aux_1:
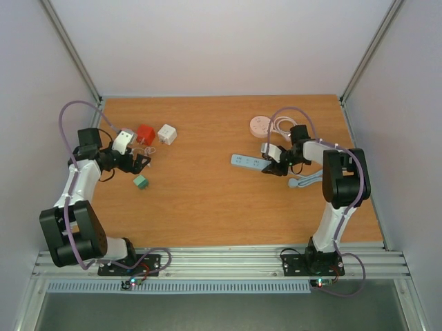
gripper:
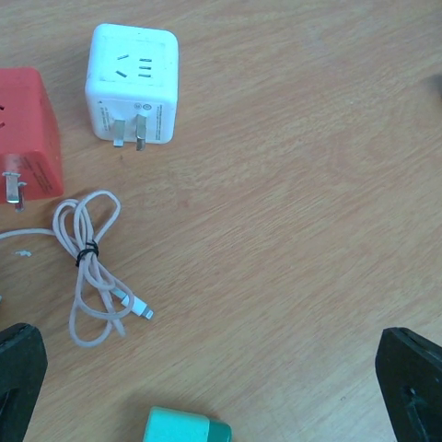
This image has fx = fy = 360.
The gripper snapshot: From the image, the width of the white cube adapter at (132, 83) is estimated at 5.7 centimeters.
